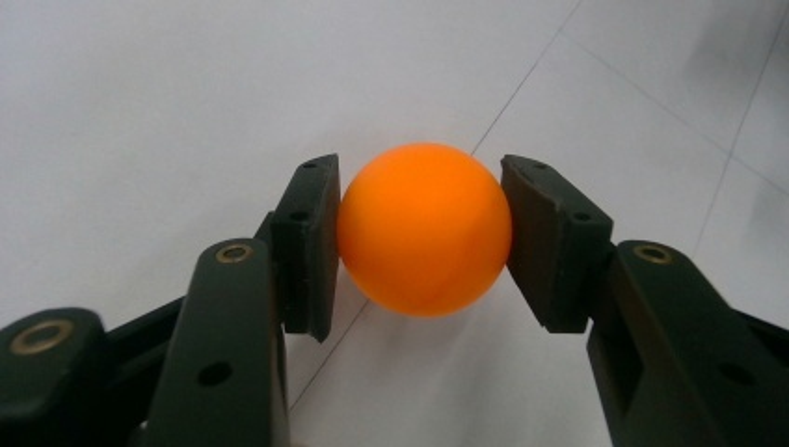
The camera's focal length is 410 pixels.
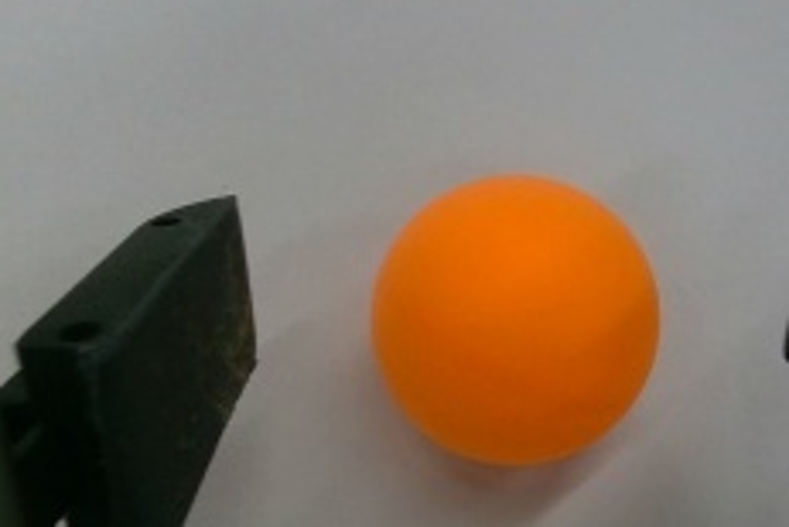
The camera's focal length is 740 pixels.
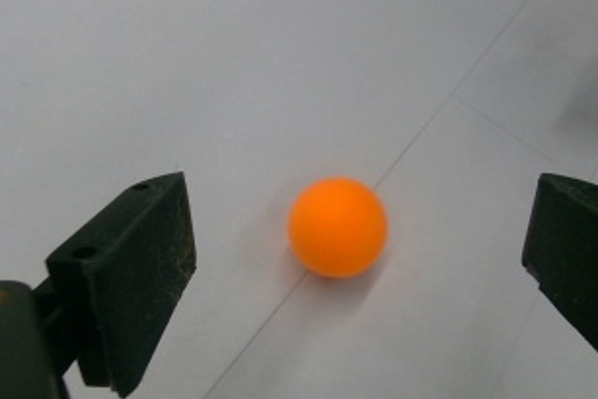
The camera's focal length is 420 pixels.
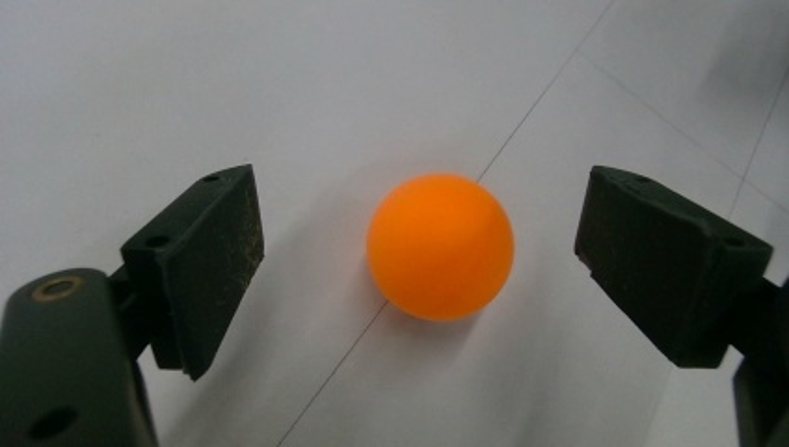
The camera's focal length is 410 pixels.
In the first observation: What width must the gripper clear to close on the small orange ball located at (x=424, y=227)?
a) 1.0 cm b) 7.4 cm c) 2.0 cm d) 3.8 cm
d) 3.8 cm
